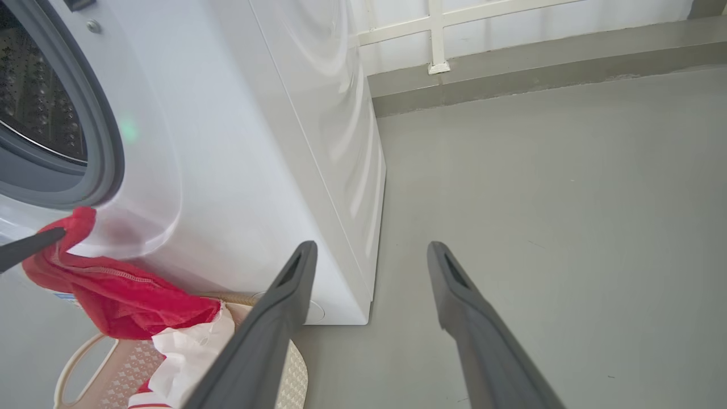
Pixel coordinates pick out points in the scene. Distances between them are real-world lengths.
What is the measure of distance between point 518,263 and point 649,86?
75.5cm

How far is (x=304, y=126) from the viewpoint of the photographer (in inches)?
10.29

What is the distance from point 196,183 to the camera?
0.251 m

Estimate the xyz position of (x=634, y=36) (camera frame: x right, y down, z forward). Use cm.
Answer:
(87.2, -61.0, 84.2)

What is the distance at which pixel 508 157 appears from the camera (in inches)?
26.41

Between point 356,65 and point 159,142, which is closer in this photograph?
point 159,142

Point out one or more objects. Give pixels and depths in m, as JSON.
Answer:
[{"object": "low grey skirting", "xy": [539, 61], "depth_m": 0.864}, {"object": "clothes", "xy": [113, 300], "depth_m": 0.336}, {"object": "basket", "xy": [119, 372], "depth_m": 0.385}]

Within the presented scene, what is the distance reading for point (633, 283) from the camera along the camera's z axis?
1.292 ft

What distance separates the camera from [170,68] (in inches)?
7.12

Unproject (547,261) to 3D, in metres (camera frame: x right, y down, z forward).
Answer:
(0.304, 0.057, 0.454)

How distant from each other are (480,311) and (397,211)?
0.564m

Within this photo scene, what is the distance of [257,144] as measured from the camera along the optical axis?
0.702ft

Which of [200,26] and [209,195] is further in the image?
[209,195]

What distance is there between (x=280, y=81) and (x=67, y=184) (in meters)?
0.330

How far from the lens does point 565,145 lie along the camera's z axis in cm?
65.0

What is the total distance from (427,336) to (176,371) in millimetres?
329

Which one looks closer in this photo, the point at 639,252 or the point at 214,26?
the point at 214,26

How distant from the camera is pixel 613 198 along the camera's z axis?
509mm
